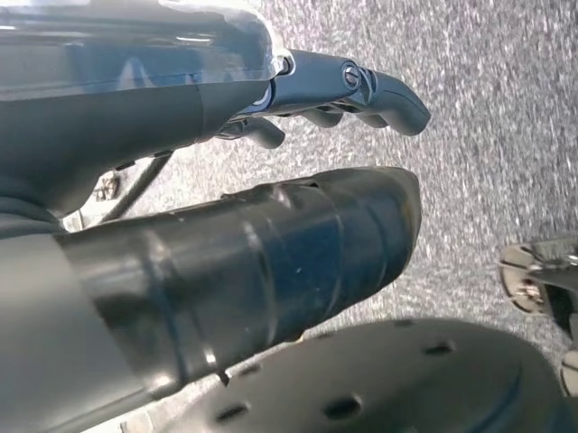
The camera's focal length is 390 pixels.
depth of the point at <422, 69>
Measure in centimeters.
About 47.9 centimeters from the camera.
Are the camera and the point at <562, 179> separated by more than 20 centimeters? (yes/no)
Yes
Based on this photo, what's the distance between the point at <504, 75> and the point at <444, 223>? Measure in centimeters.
That's roughly 18.9 centimeters.
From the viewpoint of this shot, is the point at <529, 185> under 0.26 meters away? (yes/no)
No
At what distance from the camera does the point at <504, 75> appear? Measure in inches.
Estimated at 16.1 inches.
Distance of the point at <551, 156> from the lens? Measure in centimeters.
38.7 centimeters from the camera.
